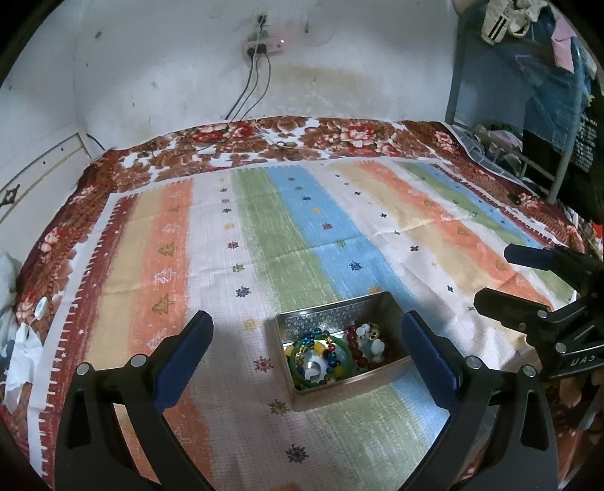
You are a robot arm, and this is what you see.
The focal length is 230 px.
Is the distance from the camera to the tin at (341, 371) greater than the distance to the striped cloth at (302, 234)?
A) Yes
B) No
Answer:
B) No
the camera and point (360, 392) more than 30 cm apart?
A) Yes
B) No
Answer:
B) No
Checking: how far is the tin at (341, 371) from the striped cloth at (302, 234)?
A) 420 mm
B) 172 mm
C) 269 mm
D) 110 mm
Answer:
C) 269 mm
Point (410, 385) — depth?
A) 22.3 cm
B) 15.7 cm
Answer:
A) 22.3 cm
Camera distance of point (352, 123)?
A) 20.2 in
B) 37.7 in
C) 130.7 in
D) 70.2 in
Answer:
B) 37.7 in
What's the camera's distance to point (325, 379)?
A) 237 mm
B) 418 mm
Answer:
A) 237 mm
